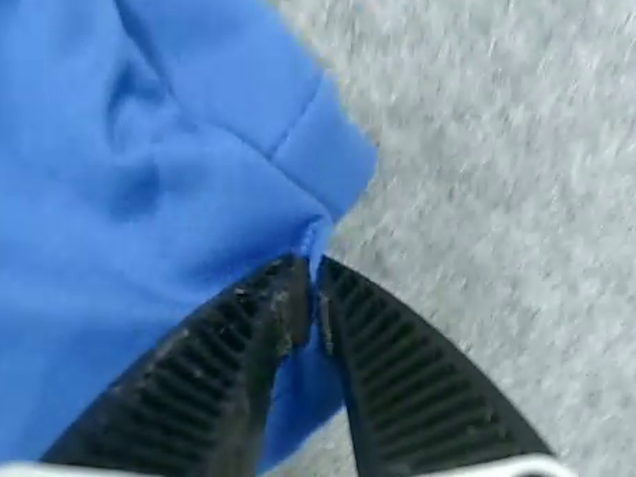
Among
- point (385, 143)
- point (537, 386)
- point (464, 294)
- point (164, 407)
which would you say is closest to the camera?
point (164, 407)

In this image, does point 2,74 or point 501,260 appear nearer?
point 2,74

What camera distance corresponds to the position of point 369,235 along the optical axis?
0.530ft

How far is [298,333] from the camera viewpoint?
0.13 m

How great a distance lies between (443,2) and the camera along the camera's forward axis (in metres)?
0.16

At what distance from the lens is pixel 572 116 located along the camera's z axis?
187mm

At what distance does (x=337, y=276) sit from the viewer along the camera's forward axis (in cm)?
12.7

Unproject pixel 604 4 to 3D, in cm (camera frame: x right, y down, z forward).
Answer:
(8.5, -6.9, 18.4)

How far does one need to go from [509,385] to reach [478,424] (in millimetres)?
118

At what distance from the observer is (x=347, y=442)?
174mm

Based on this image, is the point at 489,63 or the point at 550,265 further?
the point at 550,265

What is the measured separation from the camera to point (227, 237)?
0.14 meters

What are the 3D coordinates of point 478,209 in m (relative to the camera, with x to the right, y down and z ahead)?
(0.045, -0.008, 0.178)

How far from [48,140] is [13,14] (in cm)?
2.4

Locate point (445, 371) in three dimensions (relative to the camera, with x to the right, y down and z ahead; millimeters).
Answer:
(20, 21, 100)

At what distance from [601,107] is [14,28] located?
16.2 centimetres

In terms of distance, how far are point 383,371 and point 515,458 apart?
0.96 inches

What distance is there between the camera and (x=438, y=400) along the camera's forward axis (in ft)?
0.31

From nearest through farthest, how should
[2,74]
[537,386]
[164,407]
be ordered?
[164,407], [2,74], [537,386]

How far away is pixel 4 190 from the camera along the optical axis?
122 millimetres

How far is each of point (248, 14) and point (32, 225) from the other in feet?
0.20

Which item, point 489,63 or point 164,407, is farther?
point 489,63
